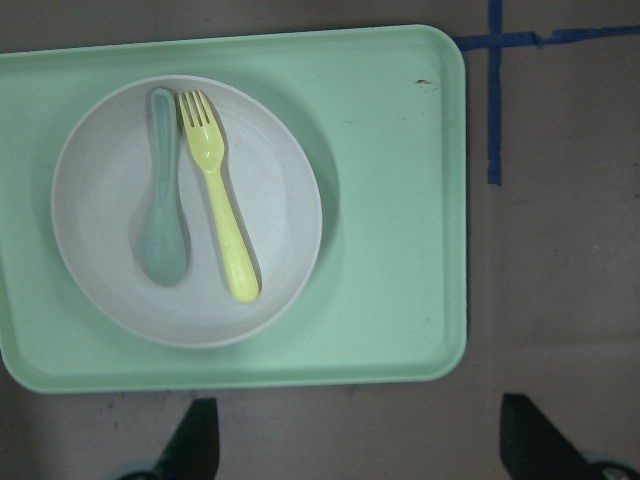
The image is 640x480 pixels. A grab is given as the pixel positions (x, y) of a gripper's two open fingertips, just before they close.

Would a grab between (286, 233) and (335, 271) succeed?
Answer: Yes

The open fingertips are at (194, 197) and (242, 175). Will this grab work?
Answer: Yes

